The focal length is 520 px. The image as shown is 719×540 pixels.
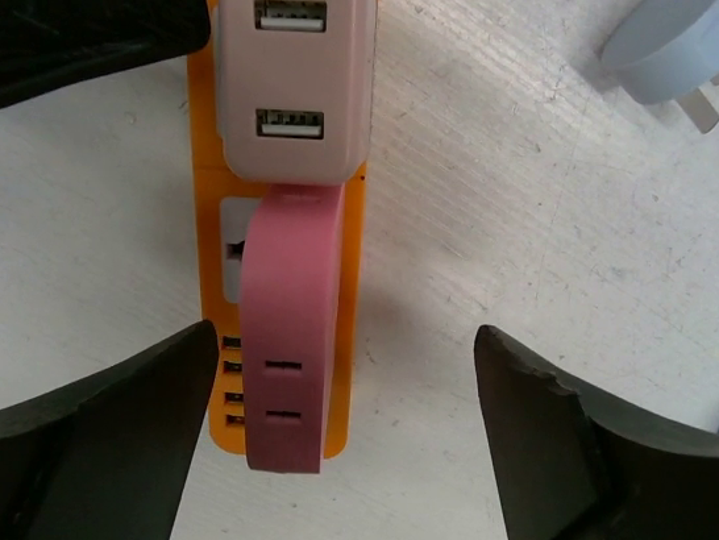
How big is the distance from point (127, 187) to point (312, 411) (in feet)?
0.385

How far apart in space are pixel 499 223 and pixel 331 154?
100 millimetres

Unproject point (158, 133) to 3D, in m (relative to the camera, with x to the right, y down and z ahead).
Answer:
(-0.066, -0.045, 0.172)

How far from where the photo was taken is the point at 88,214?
0.601 feet

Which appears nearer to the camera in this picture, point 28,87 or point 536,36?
point 28,87

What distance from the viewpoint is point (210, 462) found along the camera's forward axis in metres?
0.226

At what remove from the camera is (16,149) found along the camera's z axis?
0.575 ft

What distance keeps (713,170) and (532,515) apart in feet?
0.451

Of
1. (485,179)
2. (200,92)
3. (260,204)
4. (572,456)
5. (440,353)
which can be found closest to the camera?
(572,456)

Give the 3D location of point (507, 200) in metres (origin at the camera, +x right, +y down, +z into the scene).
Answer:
(0.051, -0.024, 0.177)

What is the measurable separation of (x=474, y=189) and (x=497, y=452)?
0.088 meters

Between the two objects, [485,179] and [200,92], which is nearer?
[200,92]

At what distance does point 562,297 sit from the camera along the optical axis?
0.190 m

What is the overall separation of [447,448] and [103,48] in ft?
0.625

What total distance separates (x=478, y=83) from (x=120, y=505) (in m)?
0.148

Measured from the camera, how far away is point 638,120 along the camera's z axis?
0.165 m

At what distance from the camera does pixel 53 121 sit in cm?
17.1

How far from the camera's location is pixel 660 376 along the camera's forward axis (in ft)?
0.663

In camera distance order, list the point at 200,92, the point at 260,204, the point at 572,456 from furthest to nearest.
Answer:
the point at 200,92, the point at 260,204, the point at 572,456

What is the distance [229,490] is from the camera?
23.2cm

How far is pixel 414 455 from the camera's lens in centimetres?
22.1

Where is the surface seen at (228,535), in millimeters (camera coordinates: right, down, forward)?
(-63, 127, 243)

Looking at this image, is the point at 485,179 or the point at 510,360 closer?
the point at 510,360
